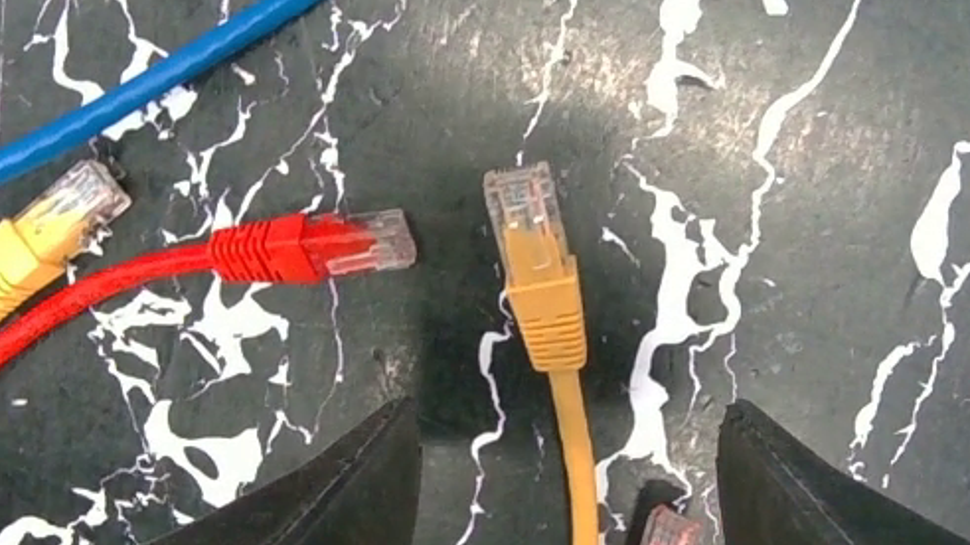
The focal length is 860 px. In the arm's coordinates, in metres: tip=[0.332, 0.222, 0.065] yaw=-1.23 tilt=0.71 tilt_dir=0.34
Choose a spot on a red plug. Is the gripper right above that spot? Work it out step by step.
Red plug: at (311, 245)
Where the gripper would land: (537, 379)
Offset right in the image ≈ -0.046 m
Offset up in the image ≈ 0.026 m
Image right, in the arm's axes = (cos(yaw), sin(yaw)) = (cos(-1.23), sin(-1.23)) = (0.334, -0.942)
Image up, in the arm's axes = (-sin(yaw), cos(yaw)) = (0.942, 0.334)
Move = offset right × image right + offset up × image up = -0.046 × (0.334, -0.942) + 0.026 × (0.942, 0.334) = (0.009, 0.052) m
New position = tip + move = (0.332, 0.222) + (0.009, 0.052) = (0.341, 0.274) m
Distance to move = √(0.009² + 0.052²) = 0.053 m
Lined up (within 0.02 m)? 0.053 ≥ 0.02, so no
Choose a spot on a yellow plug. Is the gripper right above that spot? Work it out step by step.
Yellow plug: at (534, 253)
Where the gripper would land: (537, 379)
Offset right in the image ≈ 0.001 m
Offset up in the image ≈ 0.026 m
Image right, in the arm's axes = (cos(yaw), sin(yaw)) = (cos(-1.23), sin(-1.23)) = (0.334, -0.942)
Image up, in the arm's axes = (-sin(yaw), cos(yaw)) = (0.942, 0.334)
Move = offset right × image right + offset up × image up = 0.001 × (0.334, -0.942) + 0.026 × (0.942, 0.334) = (0.025, 0.008) m
New position = tip + move = (0.332, 0.222) + (0.025, 0.008) = (0.357, 0.230) m
Distance to move = √(0.025² + 0.008²) = 0.026 m
Lined up (within 0.02 m)? 0.026 ≥ 0.02, so no
